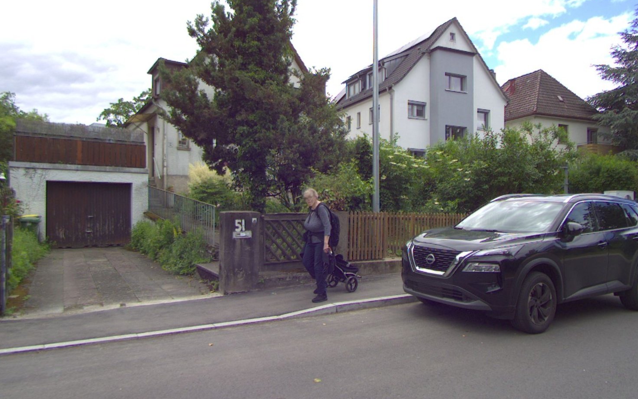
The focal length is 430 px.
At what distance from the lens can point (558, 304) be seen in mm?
6907

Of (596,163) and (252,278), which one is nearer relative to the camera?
(252,278)

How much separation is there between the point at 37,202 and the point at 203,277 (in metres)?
7.68

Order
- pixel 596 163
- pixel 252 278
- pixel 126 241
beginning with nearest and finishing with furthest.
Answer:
pixel 252 278, pixel 126 241, pixel 596 163

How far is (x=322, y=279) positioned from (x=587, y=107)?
39.5 meters

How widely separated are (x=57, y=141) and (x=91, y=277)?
6.71 meters

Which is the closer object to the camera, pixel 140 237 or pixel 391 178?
pixel 391 178

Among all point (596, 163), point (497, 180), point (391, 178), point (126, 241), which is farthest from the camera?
point (596, 163)

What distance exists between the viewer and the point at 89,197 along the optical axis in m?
13.0

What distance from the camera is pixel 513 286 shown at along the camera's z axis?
526 centimetres

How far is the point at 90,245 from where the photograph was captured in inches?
501

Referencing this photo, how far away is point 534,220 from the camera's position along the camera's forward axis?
317 inches

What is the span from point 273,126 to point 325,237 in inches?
168

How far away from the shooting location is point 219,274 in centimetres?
663

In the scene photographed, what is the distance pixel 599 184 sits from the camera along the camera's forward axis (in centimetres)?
2579

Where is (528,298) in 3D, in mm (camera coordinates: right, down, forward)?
(2526, 1158, 5385)

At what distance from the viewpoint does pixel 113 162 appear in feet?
43.5

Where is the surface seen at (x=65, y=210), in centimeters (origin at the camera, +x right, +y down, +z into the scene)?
(-781, 32, 1263)

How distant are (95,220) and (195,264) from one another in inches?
280

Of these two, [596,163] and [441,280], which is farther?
[596,163]

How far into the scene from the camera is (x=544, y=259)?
5.47 meters

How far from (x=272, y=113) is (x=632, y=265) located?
7216 millimetres

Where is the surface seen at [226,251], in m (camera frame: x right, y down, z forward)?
(-1.47, 0.80, 6.69)
